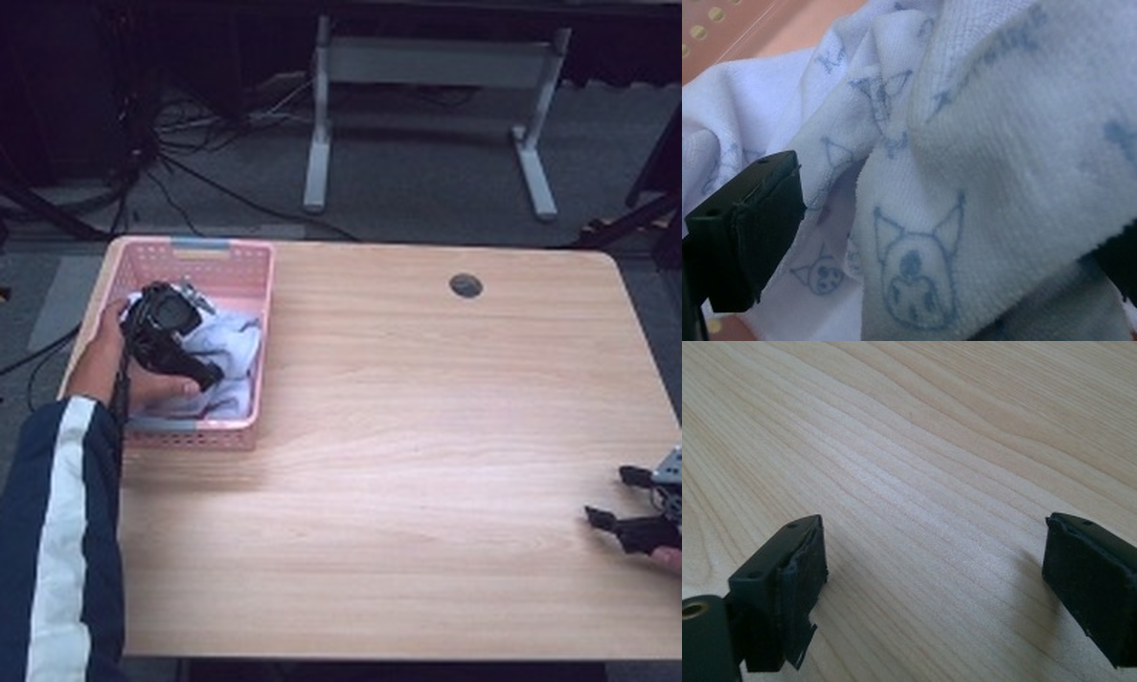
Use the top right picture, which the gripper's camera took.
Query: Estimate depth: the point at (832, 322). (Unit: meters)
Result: 0.158 meters.
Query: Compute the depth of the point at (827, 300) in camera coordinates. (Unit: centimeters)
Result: It's 16.1 centimeters away.
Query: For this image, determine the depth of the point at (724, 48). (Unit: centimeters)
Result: The point at (724, 48) sits about 20.1 centimeters away.
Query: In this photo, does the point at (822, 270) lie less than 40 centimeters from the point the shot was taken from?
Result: yes
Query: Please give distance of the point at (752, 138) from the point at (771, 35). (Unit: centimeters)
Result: Best guess: 7.6 centimeters.
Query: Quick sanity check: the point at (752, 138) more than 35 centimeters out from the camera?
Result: no
